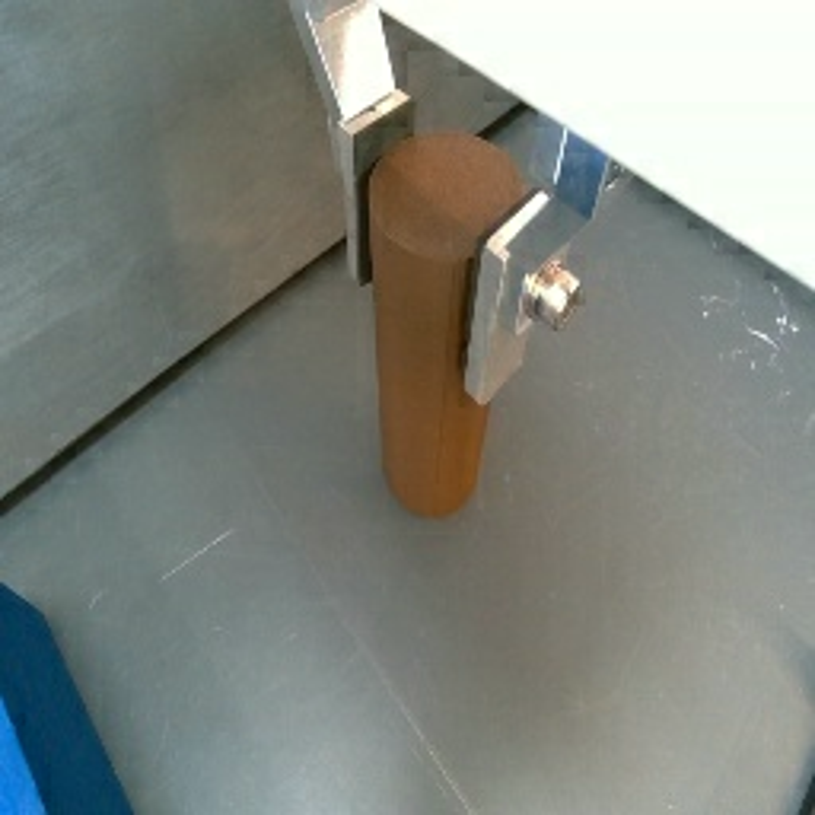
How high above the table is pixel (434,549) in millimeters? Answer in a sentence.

It's 0 mm up.

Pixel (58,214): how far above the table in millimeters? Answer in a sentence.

Its height is 56 mm.

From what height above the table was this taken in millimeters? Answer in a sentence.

The camera is at 177 mm.

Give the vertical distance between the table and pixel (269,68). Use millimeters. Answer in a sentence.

It's 63 mm up.

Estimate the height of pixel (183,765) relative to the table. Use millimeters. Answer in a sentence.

It's 0 mm up.

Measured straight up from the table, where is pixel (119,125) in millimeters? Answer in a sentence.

It's 68 mm up.

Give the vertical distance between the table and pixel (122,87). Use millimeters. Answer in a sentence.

It's 75 mm up.

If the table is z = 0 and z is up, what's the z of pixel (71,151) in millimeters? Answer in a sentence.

Its height is 68 mm.

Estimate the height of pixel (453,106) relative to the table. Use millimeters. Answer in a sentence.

It's 23 mm up.

